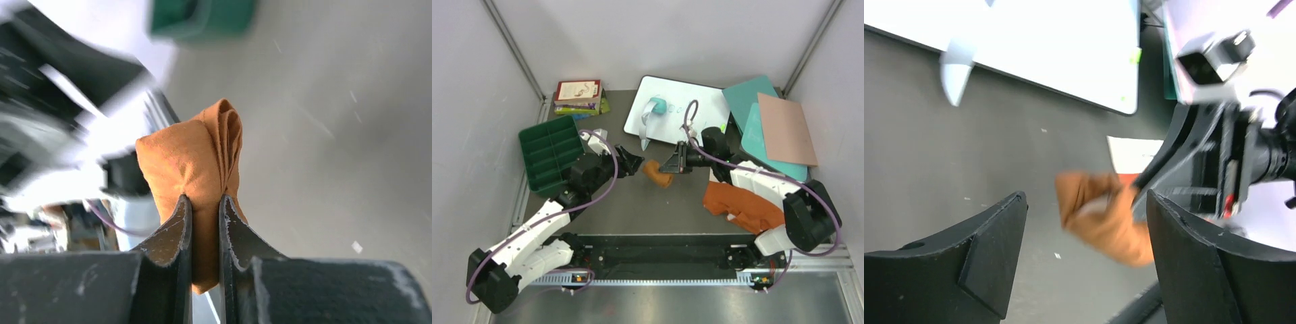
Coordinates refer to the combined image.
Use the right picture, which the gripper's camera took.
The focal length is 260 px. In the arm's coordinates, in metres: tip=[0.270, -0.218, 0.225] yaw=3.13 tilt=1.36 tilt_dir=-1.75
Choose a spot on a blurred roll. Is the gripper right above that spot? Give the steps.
Blurred roll: at (1100, 216)
Going straight down, the gripper lands at: (973, 239)
Offset right in the picture ≈ 0.029 m
Offset up in the picture ≈ -0.003 m
Picture right, in the arm's axes = (cos(yaw), sin(yaw)) = (cos(3.13), sin(3.13)) = (-1.000, 0.012)
Picture up, in the arm's axes = (-sin(yaw), cos(yaw)) = (-0.012, -1.000)
Move = offset right * picture right + offset up * picture up = 0.029 * (-1.000, 0.012) + (-0.003) * (-0.012, -1.000) = (-0.029, 0.003) m
Goal = tip + move = (0.270, -0.218) + (-0.029, 0.003) = (0.241, -0.215) m
Distance to move = sqrt((-0.029)^2 + 0.003^2) = 0.029 m
Lined up (within 0.02 m)? 0.029 >= 0.02, so no
